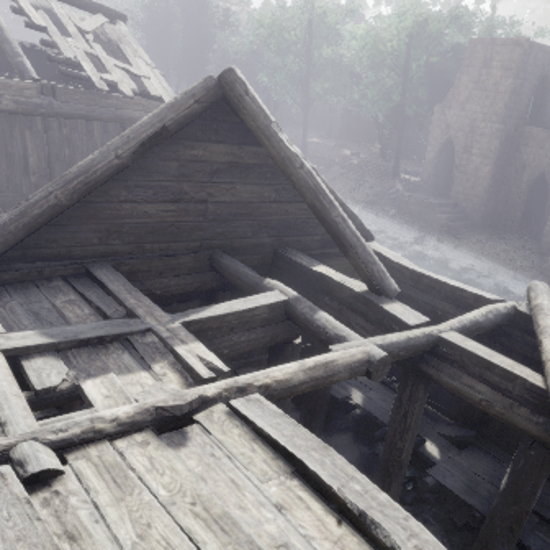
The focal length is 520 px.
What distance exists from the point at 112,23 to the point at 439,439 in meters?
19.3

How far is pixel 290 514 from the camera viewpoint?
14.1 feet

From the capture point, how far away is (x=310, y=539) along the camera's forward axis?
159 inches

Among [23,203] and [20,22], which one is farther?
[20,22]

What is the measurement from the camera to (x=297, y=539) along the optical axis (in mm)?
4036

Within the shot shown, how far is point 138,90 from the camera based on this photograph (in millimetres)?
18710

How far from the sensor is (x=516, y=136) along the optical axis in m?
32.8

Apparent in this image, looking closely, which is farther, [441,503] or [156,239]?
[441,503]

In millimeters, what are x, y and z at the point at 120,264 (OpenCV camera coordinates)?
(-2592, -100, 9590)

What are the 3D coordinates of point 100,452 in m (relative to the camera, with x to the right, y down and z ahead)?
(-1.59, 1.67, 4.91)

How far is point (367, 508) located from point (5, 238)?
265 inches

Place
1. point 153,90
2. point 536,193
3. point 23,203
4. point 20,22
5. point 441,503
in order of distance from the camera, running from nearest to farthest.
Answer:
point 23,203 < point 441,503 < point 153,90 < point 536,193 < point 20,22

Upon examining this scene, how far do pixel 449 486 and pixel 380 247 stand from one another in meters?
5.93

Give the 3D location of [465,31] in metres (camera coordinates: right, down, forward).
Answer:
(15.17, -18.66, 42.70)

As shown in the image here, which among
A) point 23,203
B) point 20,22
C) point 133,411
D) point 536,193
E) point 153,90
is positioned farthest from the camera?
point 20,22

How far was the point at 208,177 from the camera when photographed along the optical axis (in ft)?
33.6

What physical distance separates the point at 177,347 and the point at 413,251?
26776 mm

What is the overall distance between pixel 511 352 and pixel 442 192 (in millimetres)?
29733

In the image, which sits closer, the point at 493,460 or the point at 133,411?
the point at 133,411

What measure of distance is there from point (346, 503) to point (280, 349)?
4851 mm

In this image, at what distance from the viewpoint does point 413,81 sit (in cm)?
4108

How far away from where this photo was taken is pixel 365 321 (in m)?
9.34

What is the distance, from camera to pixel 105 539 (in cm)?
393
